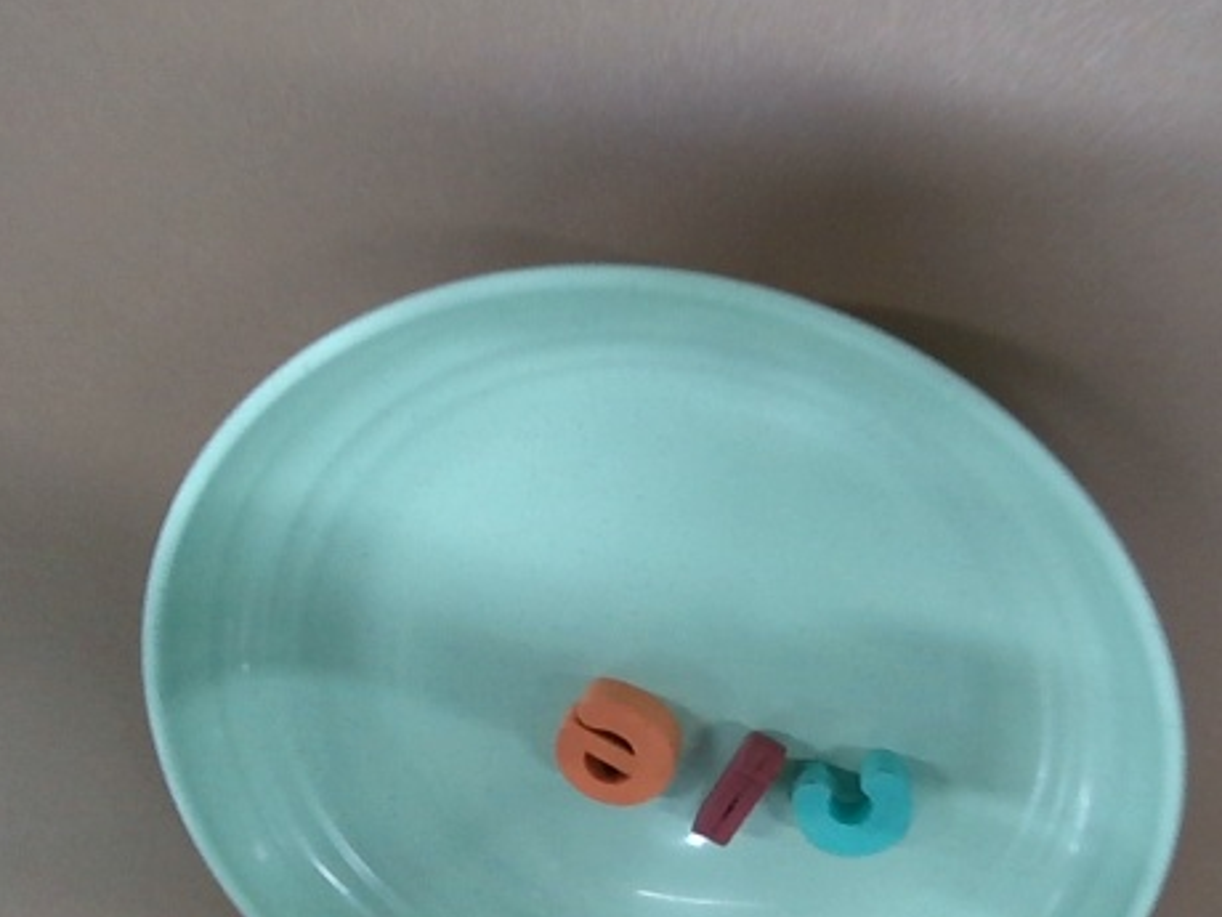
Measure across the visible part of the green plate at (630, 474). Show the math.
True size ≈ 19.1 cm
Edges: (159, 535), (1167, 871)
Size in the image = √((1167 − 159)² + (871 − 535)²) = 1063 px
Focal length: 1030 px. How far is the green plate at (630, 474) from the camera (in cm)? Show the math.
Depth = focal length × true size / size in the image = 1030 × 19.1 / 1063 = 18.5 cm
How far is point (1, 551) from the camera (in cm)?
21.6
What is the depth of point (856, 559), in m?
0.19
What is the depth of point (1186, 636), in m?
0.20
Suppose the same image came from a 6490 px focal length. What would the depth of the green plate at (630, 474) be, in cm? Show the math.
Depth = focal length × true size / size in the image = 6490 × 19.1 / 1063 = 116.6 cm
